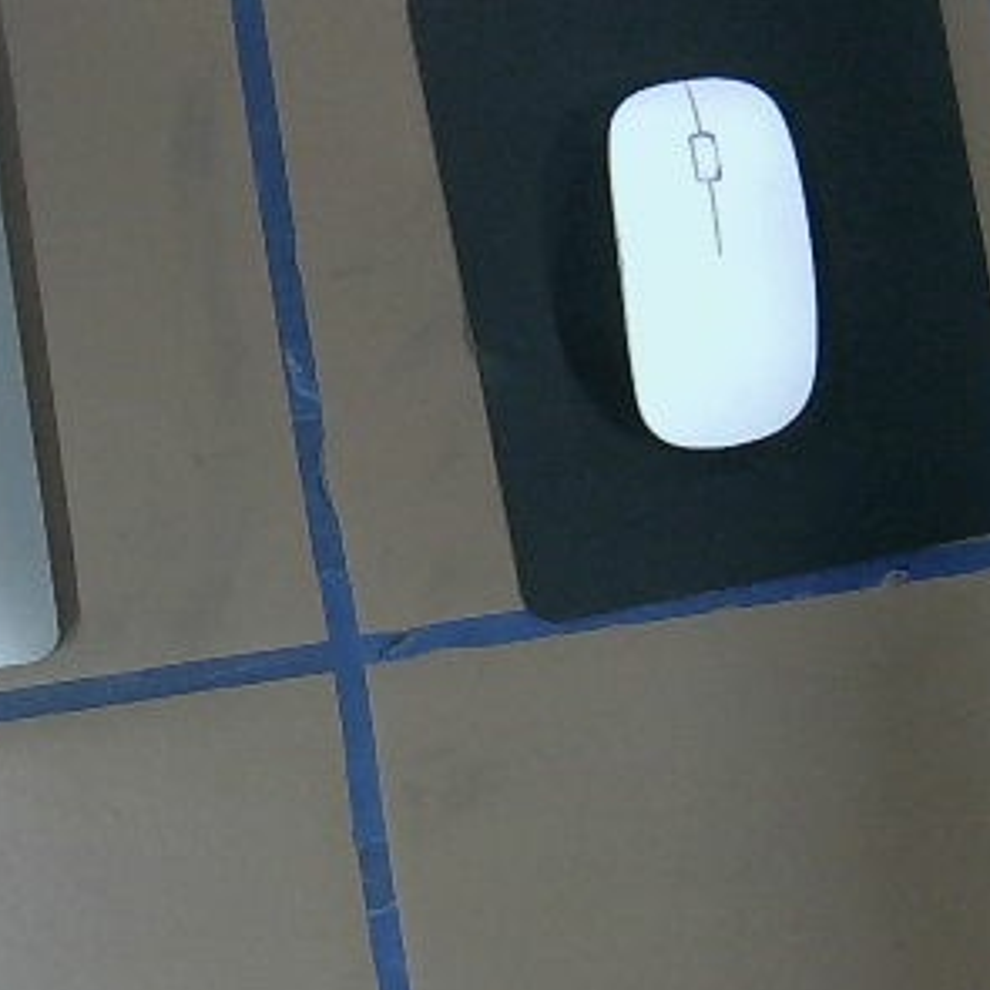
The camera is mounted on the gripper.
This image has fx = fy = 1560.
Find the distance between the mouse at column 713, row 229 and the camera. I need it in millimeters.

470 mm

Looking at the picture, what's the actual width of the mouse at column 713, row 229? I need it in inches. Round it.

2 in

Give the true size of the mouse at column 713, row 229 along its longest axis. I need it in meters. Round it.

0.11 m

